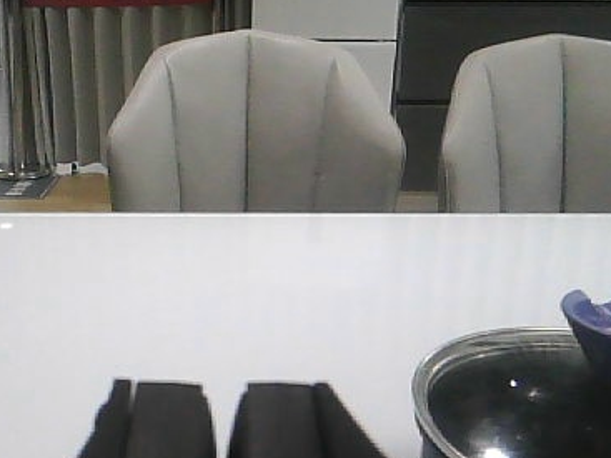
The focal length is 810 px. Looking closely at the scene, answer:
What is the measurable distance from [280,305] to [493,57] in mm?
836

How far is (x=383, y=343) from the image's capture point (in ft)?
2.033

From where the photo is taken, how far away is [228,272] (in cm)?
74.7

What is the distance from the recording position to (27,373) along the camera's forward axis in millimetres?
542

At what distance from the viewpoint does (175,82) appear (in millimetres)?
1308

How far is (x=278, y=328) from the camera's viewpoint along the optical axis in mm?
637

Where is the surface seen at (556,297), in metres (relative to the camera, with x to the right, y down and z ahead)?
(0.213, 0.059, 0.727)

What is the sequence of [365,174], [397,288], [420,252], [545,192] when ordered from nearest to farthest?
[397,288], [420,252], [365,174], [545,192]

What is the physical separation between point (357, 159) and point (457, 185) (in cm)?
15.8

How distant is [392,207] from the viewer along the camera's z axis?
4.254ft

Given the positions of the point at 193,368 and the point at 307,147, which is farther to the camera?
the point at 307,147

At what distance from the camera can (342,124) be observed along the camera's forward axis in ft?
4.327

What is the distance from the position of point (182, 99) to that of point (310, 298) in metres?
0.706

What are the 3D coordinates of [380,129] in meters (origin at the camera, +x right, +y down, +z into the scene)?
(0.115, -0.155, 1.294)

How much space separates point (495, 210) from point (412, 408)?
2.834 ft

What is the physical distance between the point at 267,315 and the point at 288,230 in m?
0.221

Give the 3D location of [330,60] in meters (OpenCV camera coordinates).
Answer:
(0.040, -0.275, 1.352)

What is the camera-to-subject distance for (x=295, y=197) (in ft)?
4.463

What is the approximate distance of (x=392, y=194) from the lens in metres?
1.292

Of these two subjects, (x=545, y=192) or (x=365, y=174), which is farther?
(x=545, y=192)

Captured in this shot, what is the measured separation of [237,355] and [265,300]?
108 millimetres

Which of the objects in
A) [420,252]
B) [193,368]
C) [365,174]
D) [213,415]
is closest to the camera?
[213,415]

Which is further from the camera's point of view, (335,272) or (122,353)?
(335,272)
